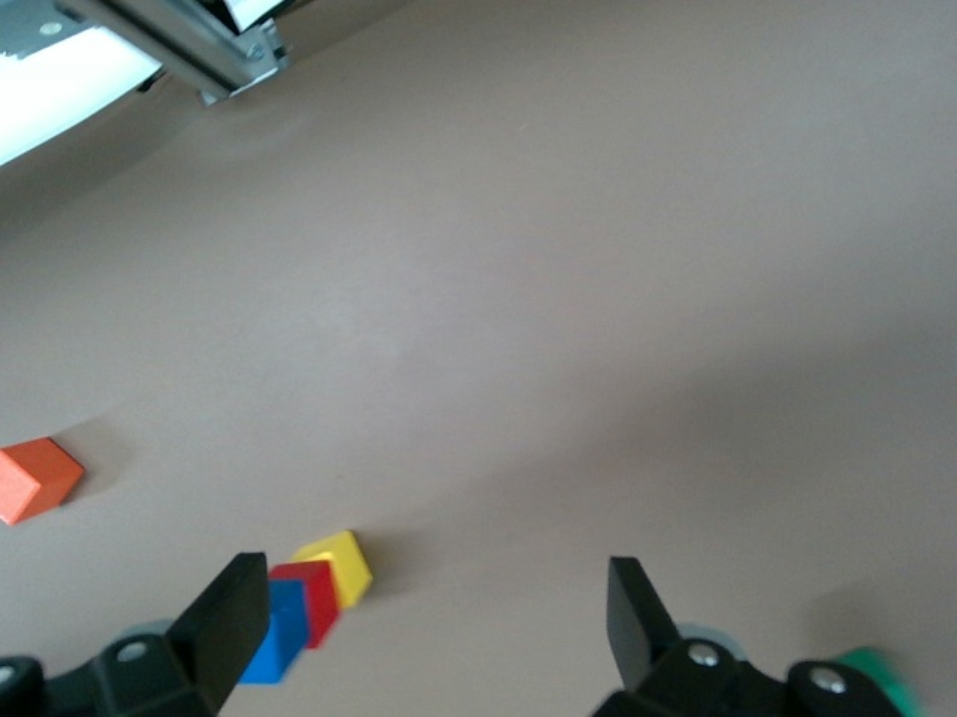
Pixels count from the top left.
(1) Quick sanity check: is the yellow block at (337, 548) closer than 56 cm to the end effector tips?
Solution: yes
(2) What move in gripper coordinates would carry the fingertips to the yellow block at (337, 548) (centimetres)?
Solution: 10.8 cm to the left, 13.4 cm down and 30.6 cm forward
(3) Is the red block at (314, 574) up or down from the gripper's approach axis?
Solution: down
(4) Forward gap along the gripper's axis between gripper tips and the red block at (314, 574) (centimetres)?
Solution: 25.6 cm
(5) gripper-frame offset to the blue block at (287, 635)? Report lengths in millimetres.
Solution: 115 mm to the left, 144 mm down and 198 mm forward
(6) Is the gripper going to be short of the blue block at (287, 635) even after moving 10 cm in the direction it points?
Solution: yes
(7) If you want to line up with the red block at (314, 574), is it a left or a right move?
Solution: left
